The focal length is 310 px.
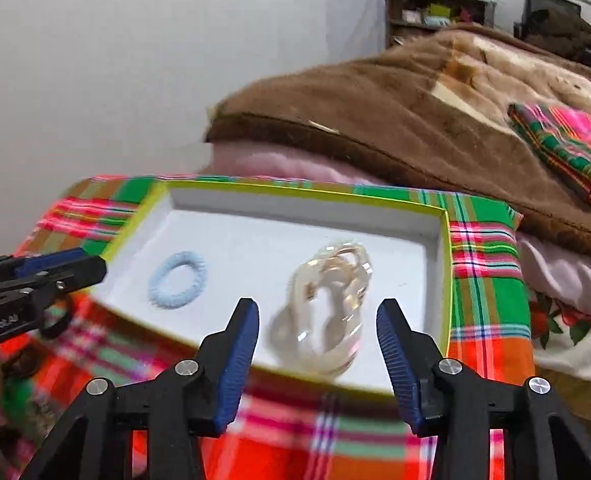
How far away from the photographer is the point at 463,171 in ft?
1.202

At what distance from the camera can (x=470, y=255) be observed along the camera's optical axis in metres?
0.231

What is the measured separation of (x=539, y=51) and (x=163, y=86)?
161.6 centimetres

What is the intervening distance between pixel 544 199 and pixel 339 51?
1.553 m

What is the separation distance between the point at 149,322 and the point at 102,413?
0.186 meters

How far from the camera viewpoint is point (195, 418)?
6.6 centimetres

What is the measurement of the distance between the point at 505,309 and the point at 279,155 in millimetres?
315

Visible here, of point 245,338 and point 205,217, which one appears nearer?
point 245,338

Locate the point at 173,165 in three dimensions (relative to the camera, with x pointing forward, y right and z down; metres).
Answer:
(1.055, -0.448, -0.265)

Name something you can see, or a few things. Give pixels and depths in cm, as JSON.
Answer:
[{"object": "brown blanket", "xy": [420, 112], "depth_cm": 43.7}]

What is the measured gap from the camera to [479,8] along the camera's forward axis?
1.331 metres

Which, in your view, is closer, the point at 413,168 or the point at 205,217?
the point at 205,217

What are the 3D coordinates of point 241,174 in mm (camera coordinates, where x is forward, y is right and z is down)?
(434, -78, -93)

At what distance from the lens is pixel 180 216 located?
1.044 ft

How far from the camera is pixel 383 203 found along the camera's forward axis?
0.247m

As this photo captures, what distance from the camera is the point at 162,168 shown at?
1.029 meters

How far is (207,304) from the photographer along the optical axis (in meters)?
0.236

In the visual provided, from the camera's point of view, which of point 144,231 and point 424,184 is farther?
point 424,184
